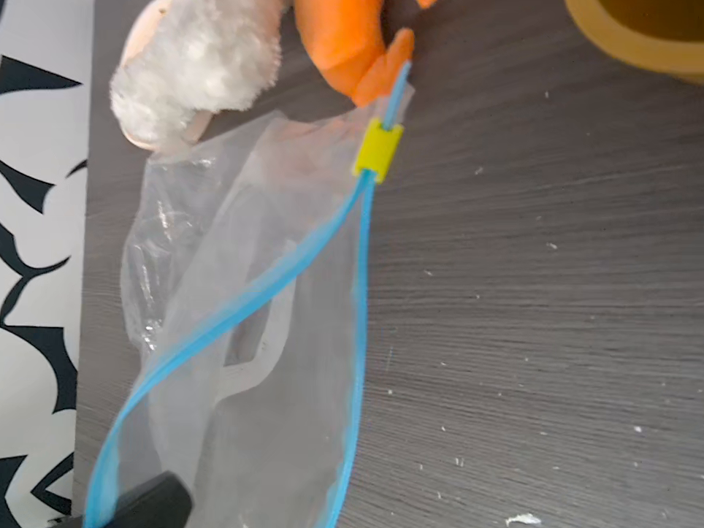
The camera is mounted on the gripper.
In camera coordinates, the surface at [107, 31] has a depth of 55.2 cm.
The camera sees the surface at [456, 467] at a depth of 28.9 cm.
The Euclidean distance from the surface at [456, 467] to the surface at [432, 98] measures 19.7 cm.
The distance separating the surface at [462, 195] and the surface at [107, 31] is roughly 48.3 cm.
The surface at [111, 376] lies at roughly 50.3 cm from the camera.
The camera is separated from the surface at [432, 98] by 32.0 cm.
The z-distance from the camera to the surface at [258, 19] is 26.7 cm.
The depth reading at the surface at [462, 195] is 30.3 cm.
